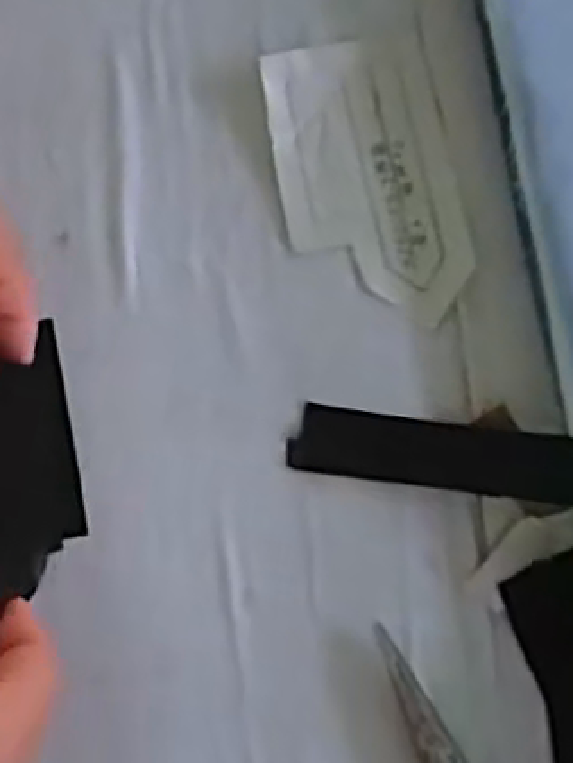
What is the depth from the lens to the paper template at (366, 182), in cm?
38.1
